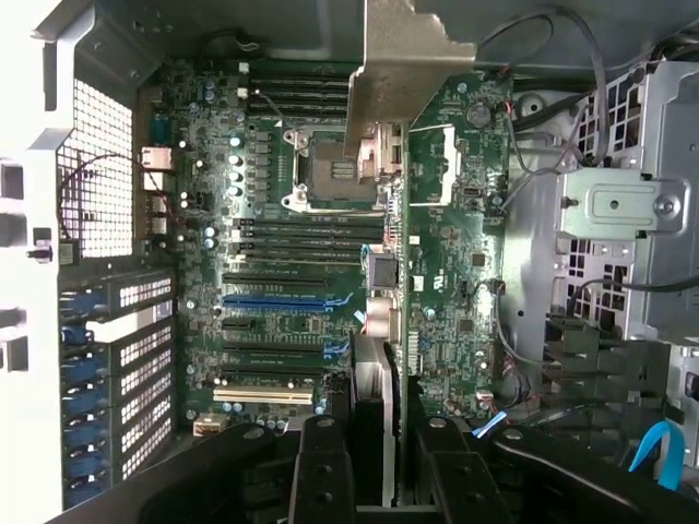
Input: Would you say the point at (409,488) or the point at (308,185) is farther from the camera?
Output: point at (308,185)
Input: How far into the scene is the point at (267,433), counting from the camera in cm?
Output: 10.1
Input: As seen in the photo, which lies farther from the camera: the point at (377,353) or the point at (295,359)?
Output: point at (295,359)
